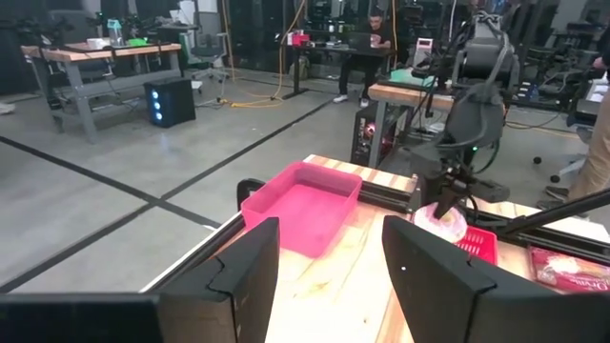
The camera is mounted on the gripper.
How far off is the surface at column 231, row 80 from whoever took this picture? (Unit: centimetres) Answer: About 612.5 centimetres
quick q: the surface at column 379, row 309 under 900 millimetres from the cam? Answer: Yep
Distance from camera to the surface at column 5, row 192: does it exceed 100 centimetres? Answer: Yep
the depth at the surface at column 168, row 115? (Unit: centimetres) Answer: About 382.1 centimetres
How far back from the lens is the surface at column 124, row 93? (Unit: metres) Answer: About 3.976 metres
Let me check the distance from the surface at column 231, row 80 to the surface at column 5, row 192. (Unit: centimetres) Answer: About 431.7 centimetres
